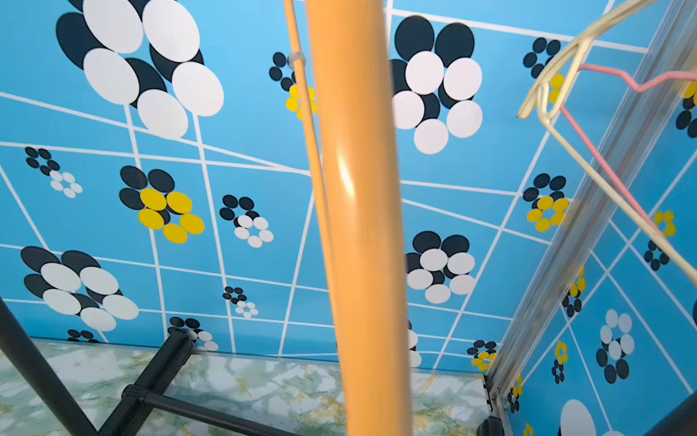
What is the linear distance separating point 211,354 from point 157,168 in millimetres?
348

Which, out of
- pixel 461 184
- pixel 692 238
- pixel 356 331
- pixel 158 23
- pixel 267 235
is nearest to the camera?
pixel 356 331

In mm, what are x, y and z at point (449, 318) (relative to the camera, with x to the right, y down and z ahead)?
(178, 163, 628)

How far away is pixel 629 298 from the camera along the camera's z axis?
41.0 cm

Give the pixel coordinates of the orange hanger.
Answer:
[358,212]

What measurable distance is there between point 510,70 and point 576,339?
0.350 m

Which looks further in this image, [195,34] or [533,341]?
[533,341]

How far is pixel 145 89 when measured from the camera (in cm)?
44.8

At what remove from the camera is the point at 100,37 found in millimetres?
422

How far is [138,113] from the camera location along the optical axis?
0.464 m

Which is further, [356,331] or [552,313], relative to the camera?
[552,313]

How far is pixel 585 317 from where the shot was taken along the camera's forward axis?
1.585 feet

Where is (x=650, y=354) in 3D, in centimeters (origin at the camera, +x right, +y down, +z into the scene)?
(32.3, 13.6, 37.1)

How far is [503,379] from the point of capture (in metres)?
0.654

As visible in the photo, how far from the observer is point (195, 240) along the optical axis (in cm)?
56.3

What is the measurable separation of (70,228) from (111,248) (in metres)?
0.056

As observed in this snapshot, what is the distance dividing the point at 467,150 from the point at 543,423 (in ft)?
1.364

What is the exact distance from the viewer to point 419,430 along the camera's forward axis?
58.6 cm
